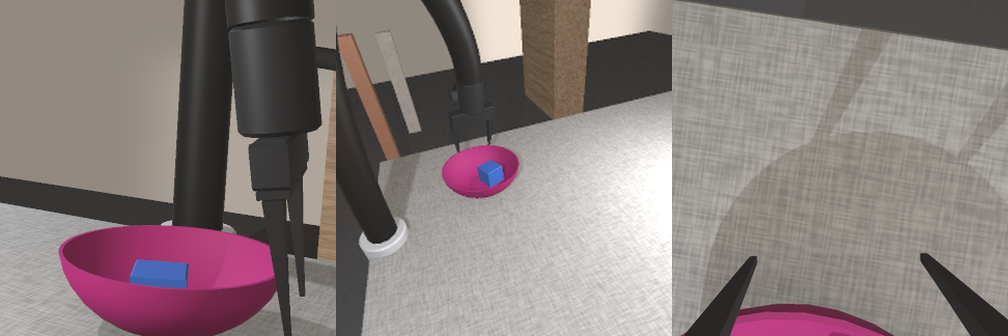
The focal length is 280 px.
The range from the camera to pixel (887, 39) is 16cm.
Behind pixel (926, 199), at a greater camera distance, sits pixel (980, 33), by 93cm.
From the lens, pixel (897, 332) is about 17cm away.
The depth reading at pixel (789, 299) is 16cm.
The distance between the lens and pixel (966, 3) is 109cm.
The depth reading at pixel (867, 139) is 16cm.
